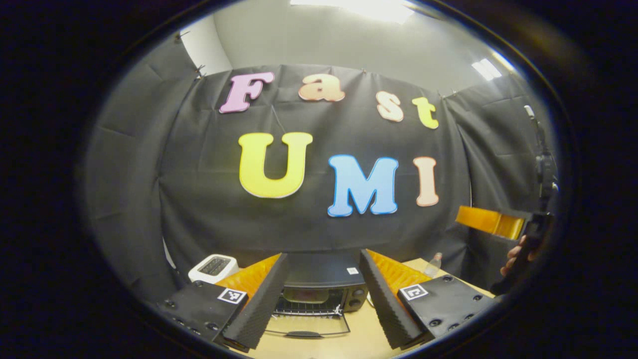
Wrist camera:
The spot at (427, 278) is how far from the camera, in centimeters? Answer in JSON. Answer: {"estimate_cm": 7.2}
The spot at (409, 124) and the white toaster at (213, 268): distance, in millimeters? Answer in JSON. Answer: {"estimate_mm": 1243}
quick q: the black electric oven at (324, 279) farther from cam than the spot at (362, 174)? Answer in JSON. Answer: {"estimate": false}
